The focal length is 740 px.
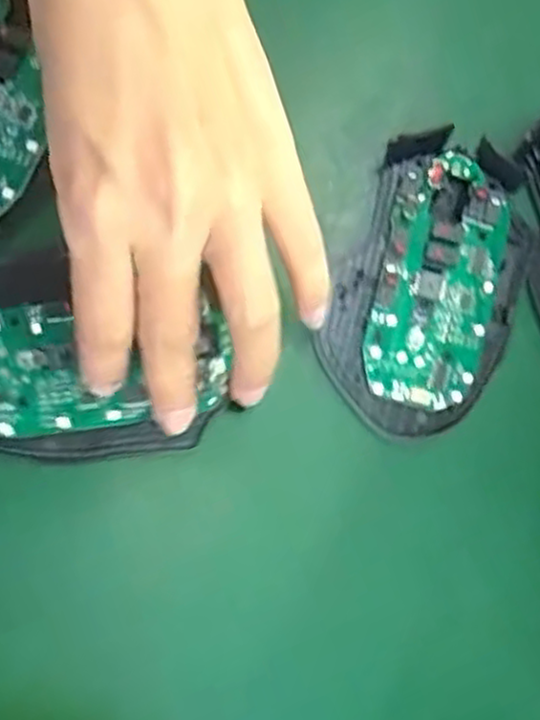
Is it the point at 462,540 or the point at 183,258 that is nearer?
the point at 183,258

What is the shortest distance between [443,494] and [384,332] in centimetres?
9.7

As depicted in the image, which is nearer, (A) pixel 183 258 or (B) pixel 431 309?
(A) pixel 183 258

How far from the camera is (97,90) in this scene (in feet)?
0.635

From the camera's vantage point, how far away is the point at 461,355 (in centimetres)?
28.0

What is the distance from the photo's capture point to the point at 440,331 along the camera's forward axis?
0.281m

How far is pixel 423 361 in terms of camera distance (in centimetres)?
28.0

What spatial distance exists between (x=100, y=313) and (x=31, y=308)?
61mm

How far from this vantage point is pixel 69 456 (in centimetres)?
27.1

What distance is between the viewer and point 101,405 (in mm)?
267

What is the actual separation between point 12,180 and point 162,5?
10.8 centimetres

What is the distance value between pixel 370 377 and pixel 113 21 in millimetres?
147

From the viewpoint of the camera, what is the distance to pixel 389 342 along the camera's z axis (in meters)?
0.280

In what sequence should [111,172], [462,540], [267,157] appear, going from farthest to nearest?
[462,540] > [267,157] > [111,172]

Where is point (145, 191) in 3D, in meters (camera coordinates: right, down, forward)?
(-0.032, -0.044, 0.197)

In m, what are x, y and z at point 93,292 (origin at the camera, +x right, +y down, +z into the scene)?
(-0.050, -0.019, 0.215)

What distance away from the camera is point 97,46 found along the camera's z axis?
0.633 ft

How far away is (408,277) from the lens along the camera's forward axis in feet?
0.924

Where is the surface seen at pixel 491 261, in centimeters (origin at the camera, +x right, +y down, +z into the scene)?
(8.7, -3.9, 28.6)

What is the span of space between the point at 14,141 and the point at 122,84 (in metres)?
0.099

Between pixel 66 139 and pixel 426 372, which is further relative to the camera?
pixel 426 372

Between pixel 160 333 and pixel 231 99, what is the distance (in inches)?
2.73

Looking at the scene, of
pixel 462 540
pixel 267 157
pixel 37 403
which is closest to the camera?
pixel 267 157
